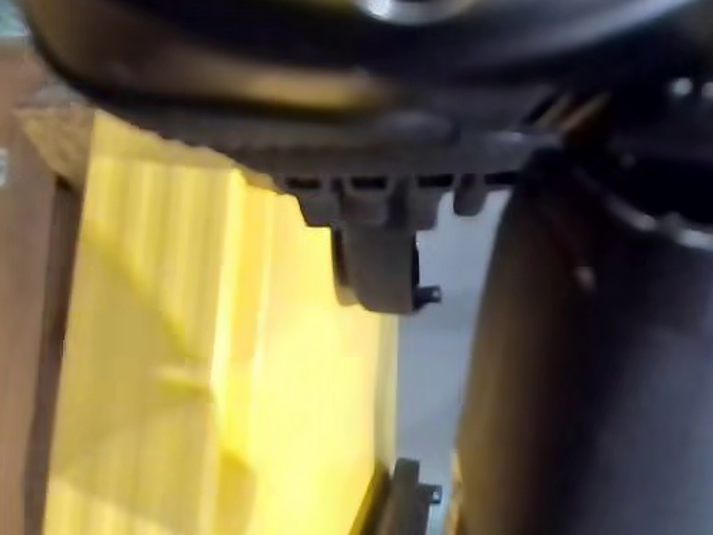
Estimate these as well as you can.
Judging by depth only, is point (260, 446) nearer to the viewer than point (343, 340)? (Y/N) Y
What distance is point (144, 502) from the camera at? Tell me briefly. The depth is 11.9 cm.
Depth reading at point (538, 357)? Tell me briefly. It's about 5.4 cm away.
How far is point (392, 243) from me, looking through this camera? Tell me briefly. Approximately 21.0 cm.
Measure how far point (247, 264) and point (392, 243) are from each other. Tell me briefly. Around 9.4 cm, point to point.
Quick one: depth of point (168, 332)? Tell me briefly. Estimated at 12.2 cm.
